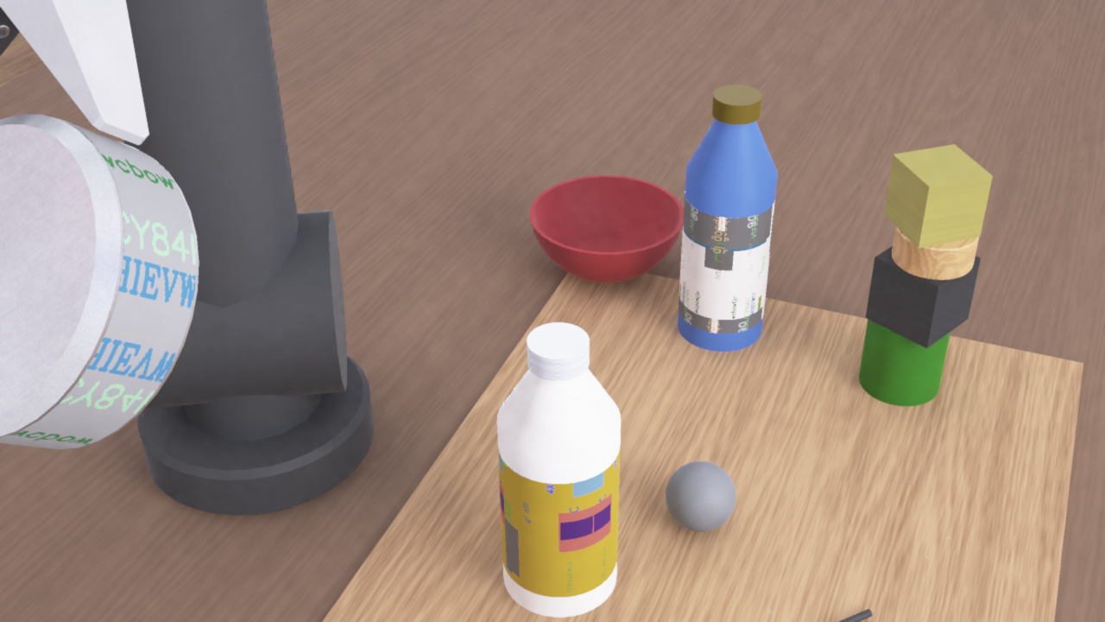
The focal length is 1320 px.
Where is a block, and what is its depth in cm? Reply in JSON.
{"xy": [937, 195], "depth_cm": 75.3}
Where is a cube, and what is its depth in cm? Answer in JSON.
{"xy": [918, 301], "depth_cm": 79.3}
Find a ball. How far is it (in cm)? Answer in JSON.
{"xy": [700, 496], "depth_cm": 72.8}
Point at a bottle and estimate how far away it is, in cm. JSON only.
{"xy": [558, 479], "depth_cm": 64.5}
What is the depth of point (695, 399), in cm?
85.1
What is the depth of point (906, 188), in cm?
77.3
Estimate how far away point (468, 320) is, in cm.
93.1
